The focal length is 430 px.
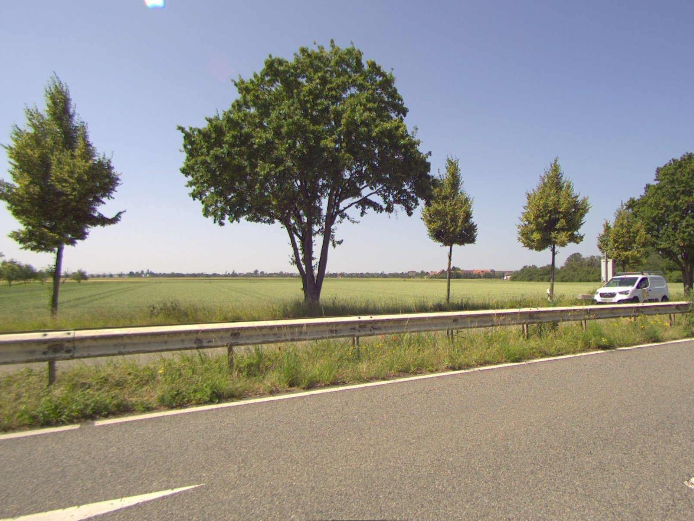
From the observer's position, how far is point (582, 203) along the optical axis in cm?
3149

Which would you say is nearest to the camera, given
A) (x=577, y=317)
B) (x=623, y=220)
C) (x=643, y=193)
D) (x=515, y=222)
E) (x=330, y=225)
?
(x=577, y=317)

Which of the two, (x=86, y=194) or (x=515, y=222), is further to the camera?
(x=515, y=222)

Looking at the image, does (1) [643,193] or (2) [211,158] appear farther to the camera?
(1) [643,193]

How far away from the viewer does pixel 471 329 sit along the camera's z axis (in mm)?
8986

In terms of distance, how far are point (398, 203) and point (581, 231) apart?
16916 mm

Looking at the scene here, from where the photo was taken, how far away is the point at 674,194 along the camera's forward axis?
130 ft

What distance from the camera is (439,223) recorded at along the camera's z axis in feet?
85.0

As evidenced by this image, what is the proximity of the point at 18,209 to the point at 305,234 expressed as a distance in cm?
1108

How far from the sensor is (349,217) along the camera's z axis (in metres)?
23.1

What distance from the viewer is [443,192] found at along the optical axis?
27095 mm

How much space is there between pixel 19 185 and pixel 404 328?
15.9 m

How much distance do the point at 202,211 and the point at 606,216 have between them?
116ft

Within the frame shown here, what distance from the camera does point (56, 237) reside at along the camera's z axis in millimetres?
16246

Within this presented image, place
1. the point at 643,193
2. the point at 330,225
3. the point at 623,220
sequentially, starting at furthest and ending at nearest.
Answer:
the point at 643,193
the point at 623,220
the point at 330,225

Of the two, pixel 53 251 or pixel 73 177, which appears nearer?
pixel 73 177

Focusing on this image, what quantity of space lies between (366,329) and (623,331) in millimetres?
5784

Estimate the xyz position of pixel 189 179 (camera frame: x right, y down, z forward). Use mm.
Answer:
(-7578, -3730, 20874)

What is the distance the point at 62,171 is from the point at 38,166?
136 cm

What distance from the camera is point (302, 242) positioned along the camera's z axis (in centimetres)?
2077

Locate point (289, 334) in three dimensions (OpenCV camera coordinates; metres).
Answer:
(-0.80, 1.01, 6.09)

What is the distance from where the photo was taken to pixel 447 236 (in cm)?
2657

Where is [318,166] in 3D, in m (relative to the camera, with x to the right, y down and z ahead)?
(-1.07, -3.44, 16.39)
